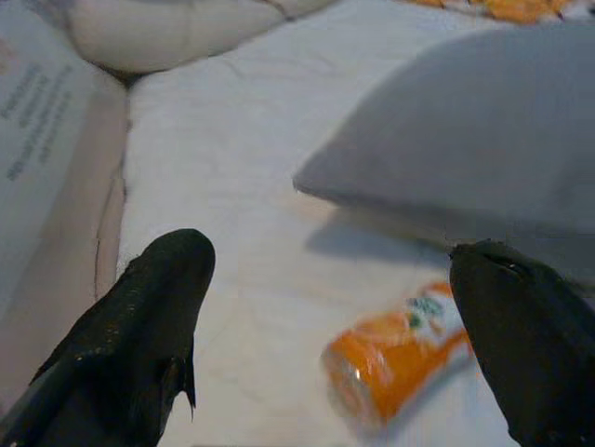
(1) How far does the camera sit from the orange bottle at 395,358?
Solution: 218 mm
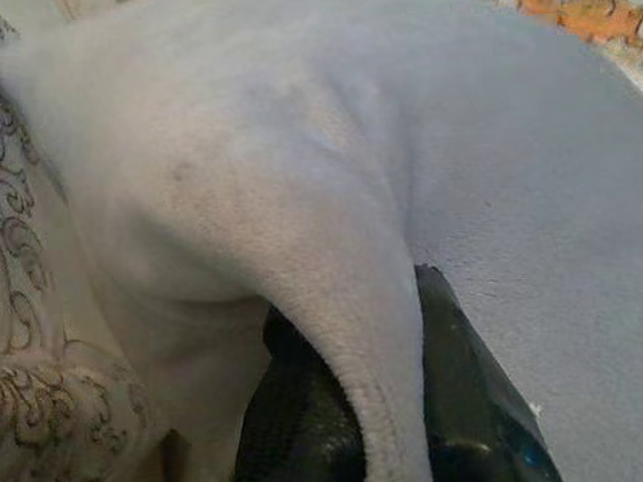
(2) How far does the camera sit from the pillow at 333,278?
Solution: 61 mm
